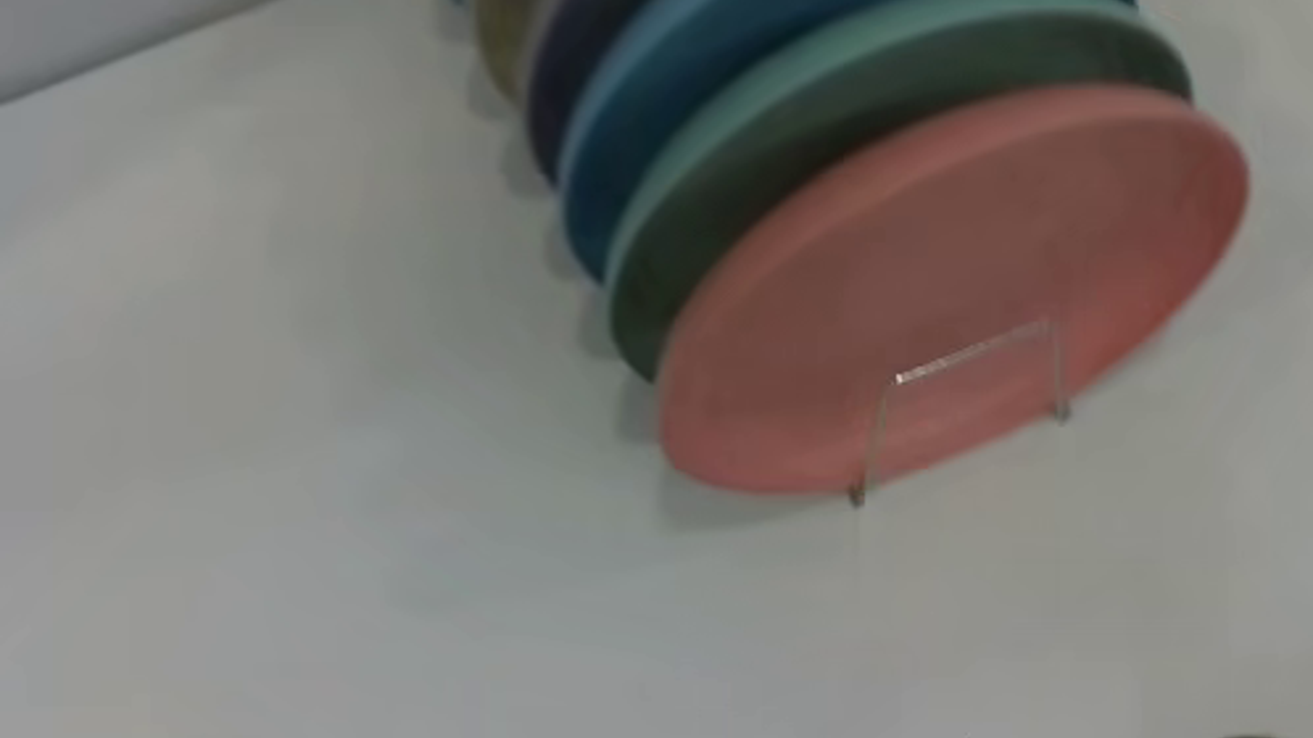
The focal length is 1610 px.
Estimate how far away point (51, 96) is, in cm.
63.6
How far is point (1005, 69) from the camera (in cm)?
44.5
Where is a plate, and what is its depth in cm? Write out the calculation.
Pixel: (1074, 212)
Opposite edges: (659, 430), (1234, 143)
Span in pixels = sqrt((1234 - 659)^2 + (430 - 143)^2) = 643 px
Actual span: about 19.4 cm
Depth = focal length * actual span / span in pixels = 1610 * 19.4 / 643 = 48.6 cm
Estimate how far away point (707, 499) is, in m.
0.593
